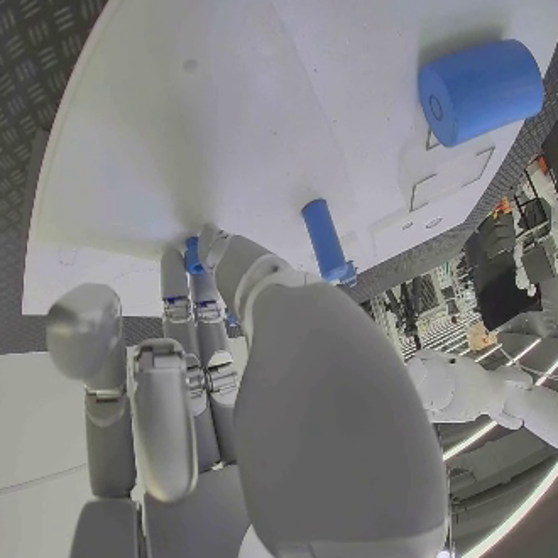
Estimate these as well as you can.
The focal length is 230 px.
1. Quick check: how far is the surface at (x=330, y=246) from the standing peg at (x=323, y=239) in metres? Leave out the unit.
0.005
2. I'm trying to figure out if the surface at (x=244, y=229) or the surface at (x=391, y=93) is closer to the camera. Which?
surface at (x=391, y=93)
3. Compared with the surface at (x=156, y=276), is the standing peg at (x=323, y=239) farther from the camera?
No.
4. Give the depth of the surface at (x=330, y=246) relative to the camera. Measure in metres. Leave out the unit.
0.132
